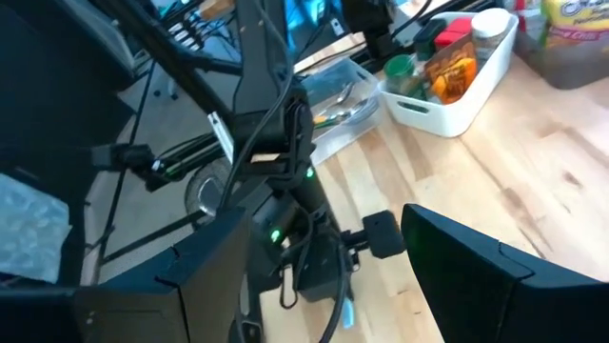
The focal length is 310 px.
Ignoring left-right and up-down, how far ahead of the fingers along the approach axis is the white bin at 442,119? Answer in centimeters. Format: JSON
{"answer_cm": 35.1}

